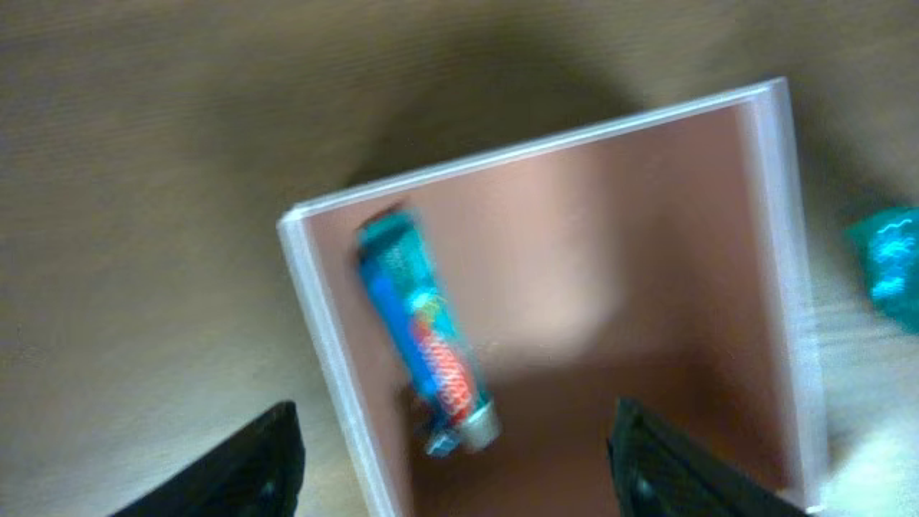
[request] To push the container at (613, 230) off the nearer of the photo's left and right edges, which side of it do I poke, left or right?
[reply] left
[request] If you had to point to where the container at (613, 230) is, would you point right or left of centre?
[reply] right
